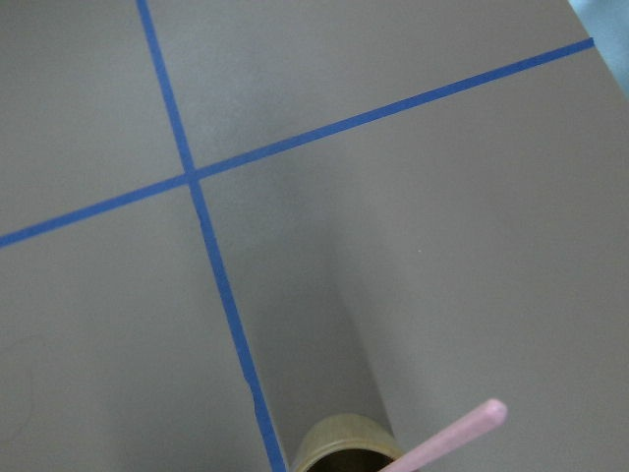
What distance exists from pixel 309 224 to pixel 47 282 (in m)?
0.227

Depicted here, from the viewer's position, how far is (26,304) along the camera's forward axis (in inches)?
14.99

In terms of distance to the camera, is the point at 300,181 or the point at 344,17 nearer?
the point at 300,181

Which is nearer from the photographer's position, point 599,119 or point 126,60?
point 599,119

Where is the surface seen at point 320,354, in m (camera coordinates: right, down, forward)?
(0.004, 0.096, 0.364)

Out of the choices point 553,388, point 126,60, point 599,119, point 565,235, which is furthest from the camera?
point 126,60

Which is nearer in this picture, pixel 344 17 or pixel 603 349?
pixel 603 349

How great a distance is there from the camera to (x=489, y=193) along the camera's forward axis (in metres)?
0.395

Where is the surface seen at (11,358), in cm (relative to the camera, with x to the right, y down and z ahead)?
(-24.8, 10.1, 36.9)

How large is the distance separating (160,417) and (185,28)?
0.358m

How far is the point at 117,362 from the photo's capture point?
1.202 feet

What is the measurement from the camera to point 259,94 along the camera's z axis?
426 mm

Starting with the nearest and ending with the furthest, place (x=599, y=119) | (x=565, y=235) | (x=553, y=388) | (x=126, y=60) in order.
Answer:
1. (x=553, y=388)
2. (x=565, y=235)
3. (x=599, y=119)
4. (x=126, y=60)

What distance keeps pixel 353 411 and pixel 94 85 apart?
37.7 cm

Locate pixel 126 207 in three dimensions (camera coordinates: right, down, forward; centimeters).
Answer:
(-16.7, -2.3, 40.1)

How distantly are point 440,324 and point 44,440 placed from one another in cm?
32.5

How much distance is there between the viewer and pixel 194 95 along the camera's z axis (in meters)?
0.428

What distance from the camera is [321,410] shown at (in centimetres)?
35.3

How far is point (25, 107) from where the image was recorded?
42.9 centimetres

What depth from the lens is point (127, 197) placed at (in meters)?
0.403

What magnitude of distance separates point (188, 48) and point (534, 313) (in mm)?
394

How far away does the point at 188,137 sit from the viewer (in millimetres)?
417

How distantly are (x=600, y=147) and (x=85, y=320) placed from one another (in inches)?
18.48
